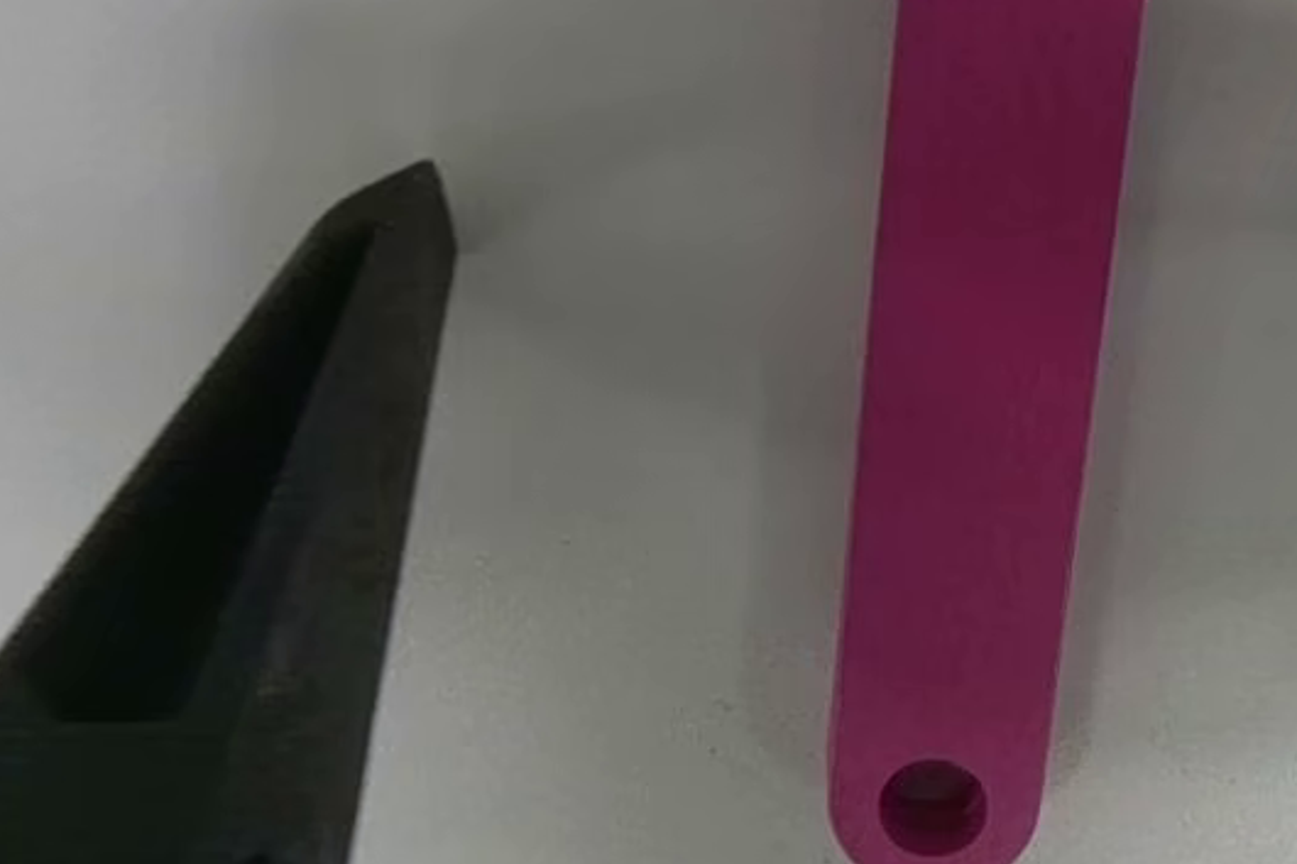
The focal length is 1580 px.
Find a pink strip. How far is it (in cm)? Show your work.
Position in the image: (992, 385)
Opposite edges: (886, 132), (1122, 160)
Size in the image = √((1122 - 886)² + (160 - 132)²) = 238 px
Physical size ≈ 1.7 cm
Depth = focal length · physical size / size in the image = 1580 · 1.7 / 238 = 11.3 cm
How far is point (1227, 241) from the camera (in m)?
0.127
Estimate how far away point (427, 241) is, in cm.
11.7
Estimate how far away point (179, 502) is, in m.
0.088
